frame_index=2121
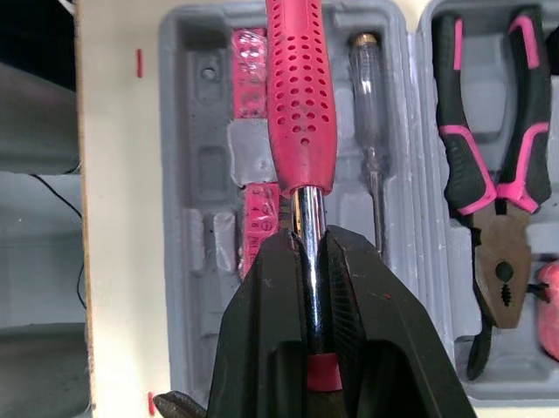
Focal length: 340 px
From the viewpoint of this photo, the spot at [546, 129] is 16.1cm away.
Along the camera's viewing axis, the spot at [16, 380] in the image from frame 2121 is 29.0cm out.
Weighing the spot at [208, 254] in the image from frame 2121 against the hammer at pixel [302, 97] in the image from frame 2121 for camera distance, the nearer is the hammer at pixel [302, 97] in the image from frame 2121.
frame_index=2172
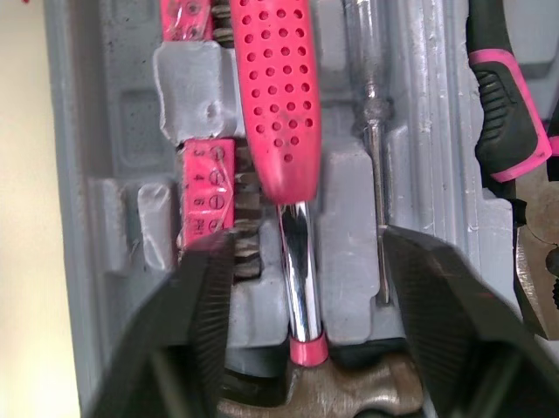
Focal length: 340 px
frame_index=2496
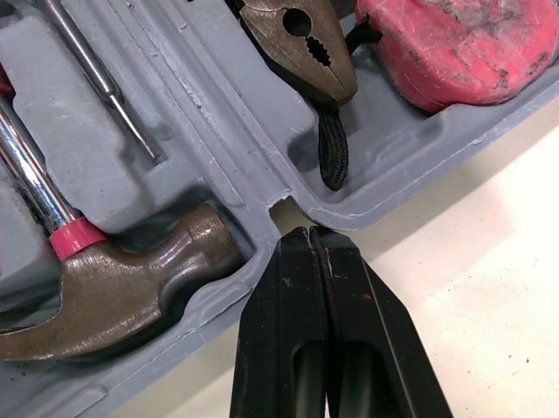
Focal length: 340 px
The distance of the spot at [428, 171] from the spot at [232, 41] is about 6.8cm.
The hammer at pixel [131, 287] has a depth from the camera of 9.1cm.
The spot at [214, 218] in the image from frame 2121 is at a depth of 16.7cm.
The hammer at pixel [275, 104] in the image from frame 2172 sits 10.4cm from the camera.
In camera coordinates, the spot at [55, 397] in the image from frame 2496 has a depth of 8.9cm.
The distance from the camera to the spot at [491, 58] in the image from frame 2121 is 17.1cm.
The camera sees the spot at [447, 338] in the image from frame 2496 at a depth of 11.4cm.
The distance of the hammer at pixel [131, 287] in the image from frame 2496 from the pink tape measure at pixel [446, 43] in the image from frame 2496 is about 11.1cm.
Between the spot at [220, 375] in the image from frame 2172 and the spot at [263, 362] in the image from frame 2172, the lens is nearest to the spot at [220, 375] in the image from frame 2172.
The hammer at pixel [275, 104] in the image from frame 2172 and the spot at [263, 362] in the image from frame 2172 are 8.7cm apart.
